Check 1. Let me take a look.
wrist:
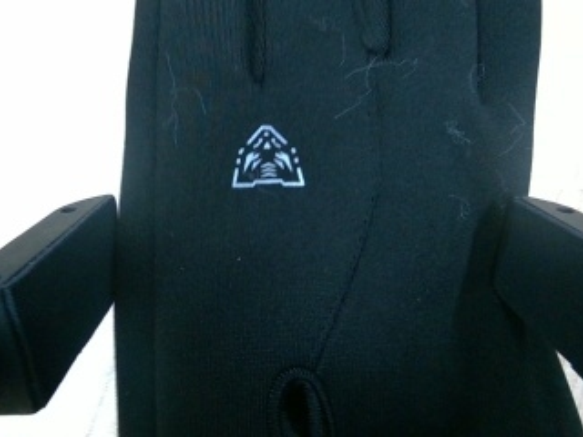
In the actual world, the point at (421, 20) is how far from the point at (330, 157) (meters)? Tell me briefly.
Around 0.044m.
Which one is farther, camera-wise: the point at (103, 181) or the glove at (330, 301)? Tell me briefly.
The point at (103, 181), I'd say.
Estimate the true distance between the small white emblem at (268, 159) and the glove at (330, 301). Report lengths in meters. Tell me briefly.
Somewhere around 0.035m.
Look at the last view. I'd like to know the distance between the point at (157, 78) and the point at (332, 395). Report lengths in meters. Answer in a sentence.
They're about 0.083m apart.
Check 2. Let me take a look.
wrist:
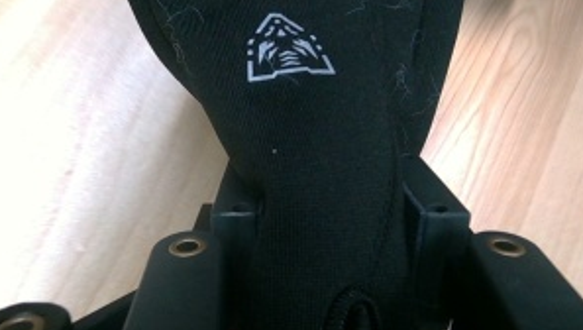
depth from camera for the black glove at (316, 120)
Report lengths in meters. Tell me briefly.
About 0.088m from the camera.
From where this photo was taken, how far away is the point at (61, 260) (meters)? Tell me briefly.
Depth: 0.147m.
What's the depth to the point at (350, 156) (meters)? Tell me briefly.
Roughly 0.087m from the viewpoint.
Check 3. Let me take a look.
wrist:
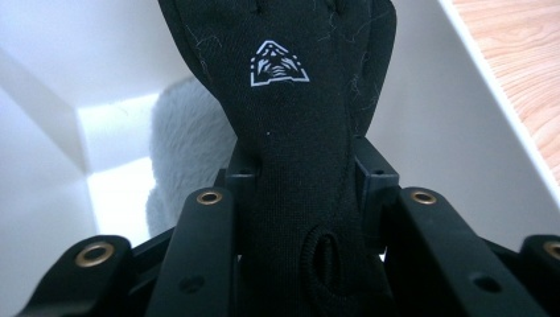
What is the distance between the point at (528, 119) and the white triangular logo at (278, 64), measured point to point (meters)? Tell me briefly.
Best guess: 0.339m.
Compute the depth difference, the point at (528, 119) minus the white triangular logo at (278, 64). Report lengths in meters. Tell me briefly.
by 0.210m
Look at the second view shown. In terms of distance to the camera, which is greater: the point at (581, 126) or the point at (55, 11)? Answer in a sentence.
It would be the point at (581, 126).
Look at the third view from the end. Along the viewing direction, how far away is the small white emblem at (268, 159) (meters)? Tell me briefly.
Around 0.092m.
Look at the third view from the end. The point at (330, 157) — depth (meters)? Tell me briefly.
Close to 0.093m.
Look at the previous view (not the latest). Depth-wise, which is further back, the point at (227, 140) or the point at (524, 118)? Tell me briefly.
The point at (524, 118).
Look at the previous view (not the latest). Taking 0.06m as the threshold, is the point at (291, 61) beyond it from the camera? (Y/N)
Y
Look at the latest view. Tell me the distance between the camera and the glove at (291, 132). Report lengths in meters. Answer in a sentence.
That's 0.088m.
